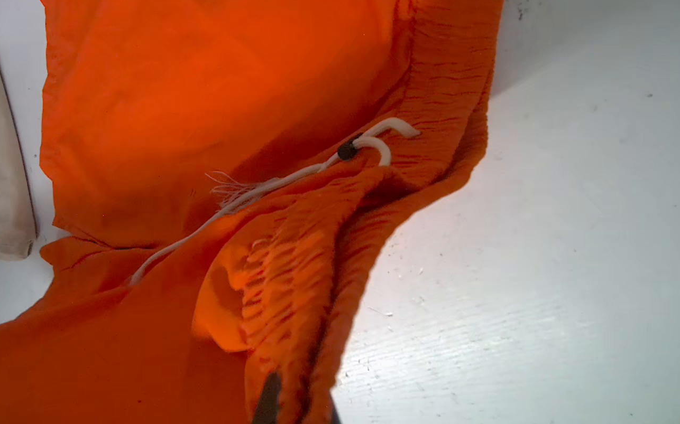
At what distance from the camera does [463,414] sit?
26.0 centimetres

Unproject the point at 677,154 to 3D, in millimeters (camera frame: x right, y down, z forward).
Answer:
(165, -28, 198)

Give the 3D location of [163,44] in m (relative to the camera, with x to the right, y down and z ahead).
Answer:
(-0.167, -0.149, 0.308)

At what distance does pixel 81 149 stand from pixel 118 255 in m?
0.13

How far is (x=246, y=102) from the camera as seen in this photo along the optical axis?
0.922ft

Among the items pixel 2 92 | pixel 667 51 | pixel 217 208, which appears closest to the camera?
pixel 667 51

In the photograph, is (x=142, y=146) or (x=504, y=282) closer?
(x=504, y=282)

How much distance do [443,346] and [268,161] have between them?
0.18 m

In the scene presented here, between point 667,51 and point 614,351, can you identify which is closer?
point 667,51

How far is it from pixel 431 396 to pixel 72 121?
0.45m

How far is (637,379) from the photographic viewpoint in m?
0.22

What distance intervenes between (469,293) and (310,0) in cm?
21.9

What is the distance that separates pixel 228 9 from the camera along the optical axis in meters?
0.28

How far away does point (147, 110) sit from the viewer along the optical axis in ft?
1.05

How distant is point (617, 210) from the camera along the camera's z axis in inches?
8.29

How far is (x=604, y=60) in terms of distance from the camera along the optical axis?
0.661ft

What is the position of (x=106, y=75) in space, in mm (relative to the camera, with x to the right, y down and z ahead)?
(-249, -136, 342)

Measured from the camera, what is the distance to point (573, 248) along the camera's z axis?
0.725ft

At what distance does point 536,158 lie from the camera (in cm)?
22.0

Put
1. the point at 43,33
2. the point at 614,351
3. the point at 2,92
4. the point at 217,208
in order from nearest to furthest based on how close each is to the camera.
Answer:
the point at 614,351
the point at 217,208
the point at 43,33
the point at 2,92

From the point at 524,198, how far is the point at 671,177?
63 millimetres

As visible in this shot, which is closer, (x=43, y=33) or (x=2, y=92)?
(x=43, y=33)

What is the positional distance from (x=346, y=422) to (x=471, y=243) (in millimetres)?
170
